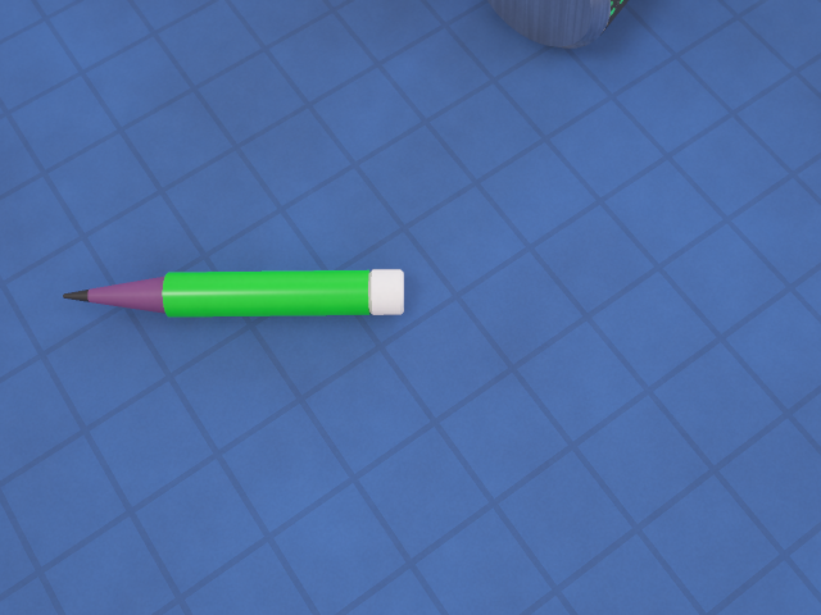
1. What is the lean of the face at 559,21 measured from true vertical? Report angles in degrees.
0
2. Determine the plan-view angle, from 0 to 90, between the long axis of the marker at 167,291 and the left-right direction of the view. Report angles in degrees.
0
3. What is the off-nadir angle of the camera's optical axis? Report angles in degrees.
21
